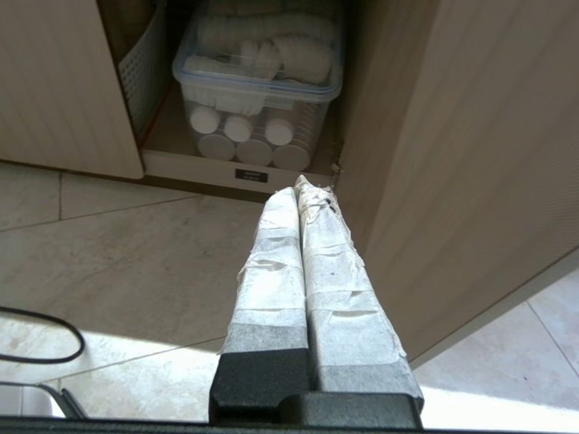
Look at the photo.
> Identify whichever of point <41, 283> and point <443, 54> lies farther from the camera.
point <41, 283>
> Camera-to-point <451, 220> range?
approx. 32.3 centimeters
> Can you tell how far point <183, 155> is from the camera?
approx. 79.8 centimeters
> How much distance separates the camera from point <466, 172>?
approx. 30.1 centimeters
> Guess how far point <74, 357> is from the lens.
approx. 65.5 centimeters
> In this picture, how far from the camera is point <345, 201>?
approx. 65.6 centimeters
